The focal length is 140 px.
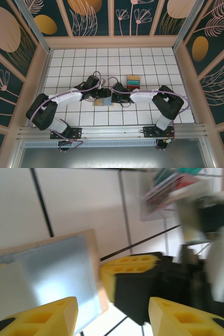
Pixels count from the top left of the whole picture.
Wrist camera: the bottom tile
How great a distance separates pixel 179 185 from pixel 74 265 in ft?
0.51

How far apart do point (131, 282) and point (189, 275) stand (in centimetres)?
4.8

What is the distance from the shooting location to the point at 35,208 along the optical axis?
114 millimetres

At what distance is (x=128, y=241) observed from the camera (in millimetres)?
190

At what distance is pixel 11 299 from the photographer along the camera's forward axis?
10.4cm

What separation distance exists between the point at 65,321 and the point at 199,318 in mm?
67

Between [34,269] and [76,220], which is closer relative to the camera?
[34,269]

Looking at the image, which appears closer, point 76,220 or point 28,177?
point 28,177

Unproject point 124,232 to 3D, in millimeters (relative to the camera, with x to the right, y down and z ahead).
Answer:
(18, -28, 184)

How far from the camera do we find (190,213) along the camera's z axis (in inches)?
3.39

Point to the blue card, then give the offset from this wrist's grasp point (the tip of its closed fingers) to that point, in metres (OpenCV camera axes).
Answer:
(52,273), offset (-0.053, -0.016, 0.027)

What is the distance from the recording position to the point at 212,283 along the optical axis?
103 millimetres

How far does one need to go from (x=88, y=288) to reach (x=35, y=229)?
7.7 cm

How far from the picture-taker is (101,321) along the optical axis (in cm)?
17.3

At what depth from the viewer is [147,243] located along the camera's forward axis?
0.22 metres

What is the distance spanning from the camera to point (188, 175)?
6.54 inches

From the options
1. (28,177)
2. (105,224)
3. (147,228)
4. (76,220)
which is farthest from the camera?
(147,228)

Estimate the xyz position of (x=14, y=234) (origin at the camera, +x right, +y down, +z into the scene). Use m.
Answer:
(-0.075, -0.014, 0.106)
